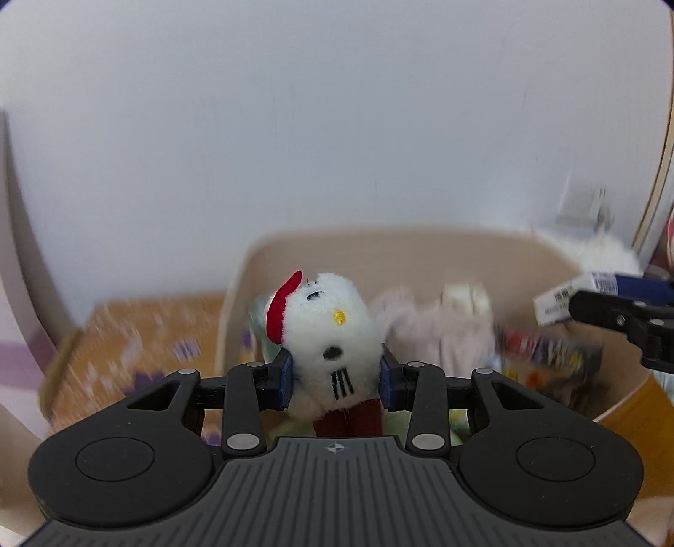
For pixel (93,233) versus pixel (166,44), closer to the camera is pixel (166,44).
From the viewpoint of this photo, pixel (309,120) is 11.4 inches away.
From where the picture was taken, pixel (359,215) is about 14.3 inches away.
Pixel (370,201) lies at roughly 14.0 inches from the camera.
